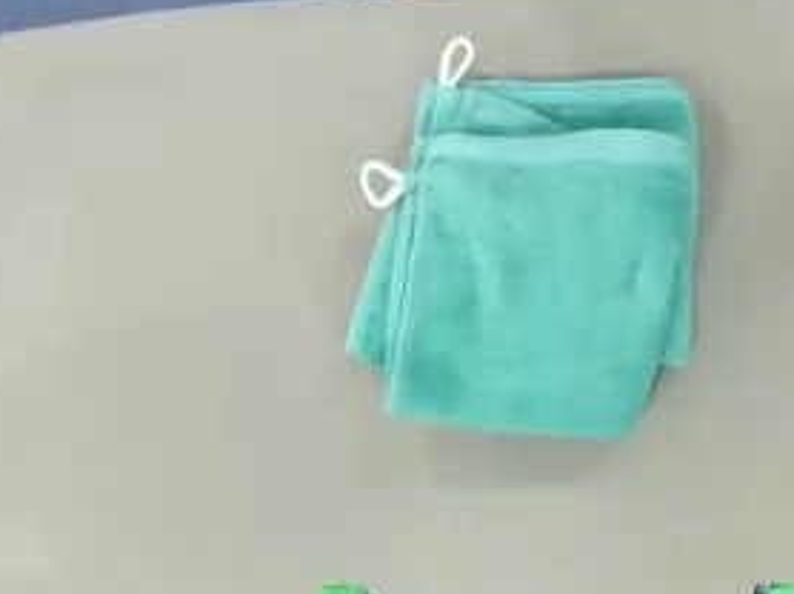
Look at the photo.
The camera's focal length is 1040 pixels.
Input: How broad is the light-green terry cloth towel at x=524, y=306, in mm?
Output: 190mm.
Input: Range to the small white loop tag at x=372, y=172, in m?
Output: 0.651m.
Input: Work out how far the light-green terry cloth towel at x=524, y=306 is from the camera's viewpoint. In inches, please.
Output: 23.2in.
